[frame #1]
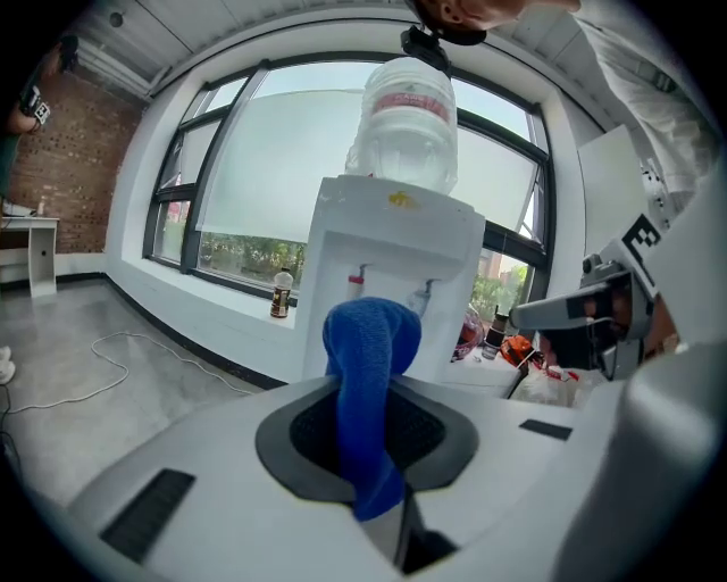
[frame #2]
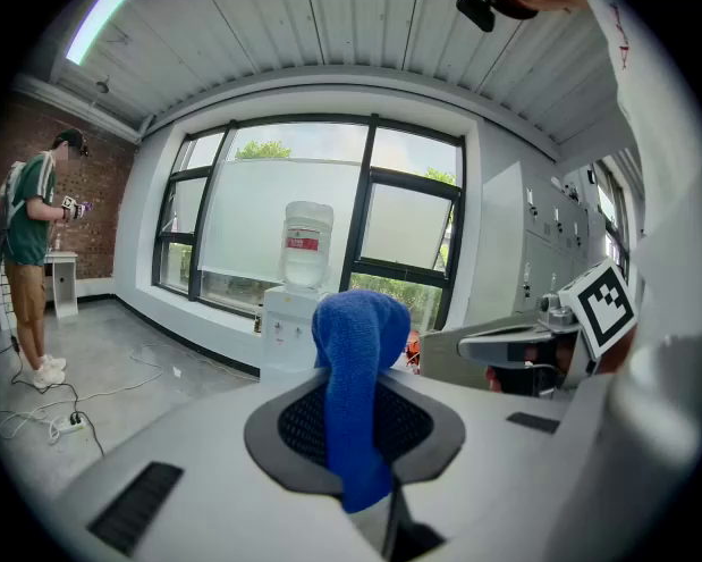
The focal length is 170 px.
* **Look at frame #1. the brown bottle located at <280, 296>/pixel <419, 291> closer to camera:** pixel <419, 291>
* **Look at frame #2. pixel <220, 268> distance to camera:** 154.1 cm
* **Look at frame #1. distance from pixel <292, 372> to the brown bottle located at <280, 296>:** 47.6 cm
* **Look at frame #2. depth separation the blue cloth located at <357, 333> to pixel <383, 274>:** 130.0 cm
